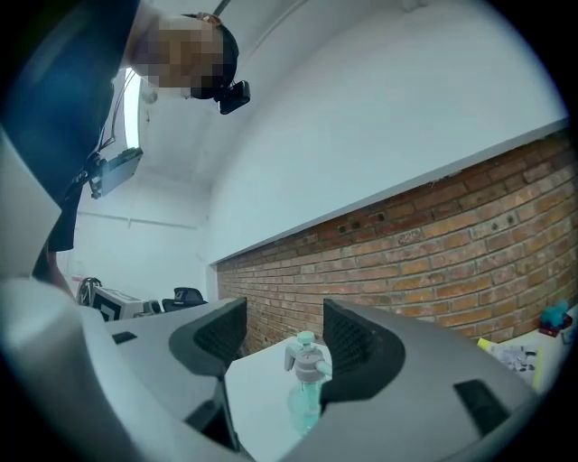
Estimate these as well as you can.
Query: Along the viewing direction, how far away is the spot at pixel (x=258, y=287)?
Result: Roughly 46.5 inches.
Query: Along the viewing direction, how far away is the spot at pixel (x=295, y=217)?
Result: Roughly 28.0 inches.
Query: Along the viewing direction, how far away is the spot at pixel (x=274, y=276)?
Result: Roughly 40.5 inches.
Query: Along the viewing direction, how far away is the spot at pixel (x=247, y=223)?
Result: Roughly 44.9 inches.
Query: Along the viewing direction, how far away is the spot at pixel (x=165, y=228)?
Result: Roughly 79.2 inches.
